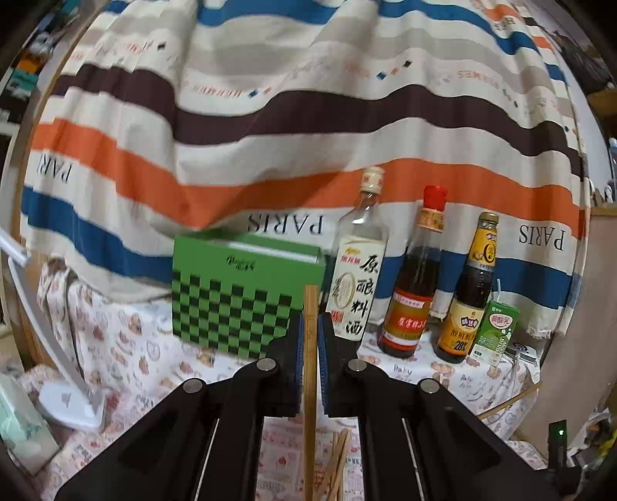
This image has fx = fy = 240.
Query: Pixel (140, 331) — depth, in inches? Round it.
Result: about 11 inches
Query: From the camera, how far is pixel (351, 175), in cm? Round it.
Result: about 36 centimetres
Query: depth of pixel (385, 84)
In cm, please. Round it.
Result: about 31 centimetres
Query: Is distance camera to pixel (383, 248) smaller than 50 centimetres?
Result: yep
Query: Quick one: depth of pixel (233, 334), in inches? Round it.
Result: about 10 inches
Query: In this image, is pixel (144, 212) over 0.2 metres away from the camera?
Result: yep
